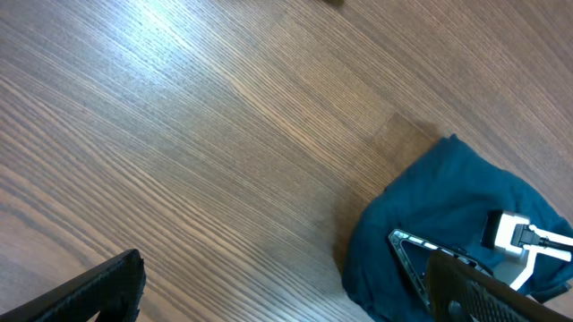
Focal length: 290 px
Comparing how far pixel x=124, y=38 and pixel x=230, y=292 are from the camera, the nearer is pixel x=124, y=38.
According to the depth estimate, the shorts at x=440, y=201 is 30.7 cm from the camera.
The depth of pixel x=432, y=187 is 30.6 cm.
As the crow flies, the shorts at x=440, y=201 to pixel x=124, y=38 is 36.0 cm.
